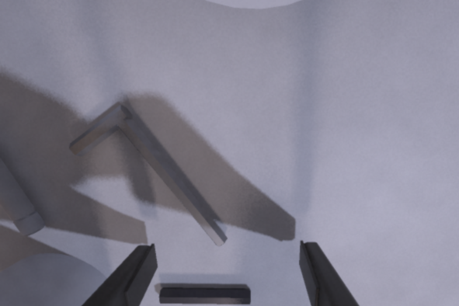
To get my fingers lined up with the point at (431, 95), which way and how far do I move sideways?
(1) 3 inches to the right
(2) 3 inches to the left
1
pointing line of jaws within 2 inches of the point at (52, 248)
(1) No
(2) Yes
1
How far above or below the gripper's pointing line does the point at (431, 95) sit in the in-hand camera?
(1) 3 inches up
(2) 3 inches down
1
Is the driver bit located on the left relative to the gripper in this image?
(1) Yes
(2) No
1
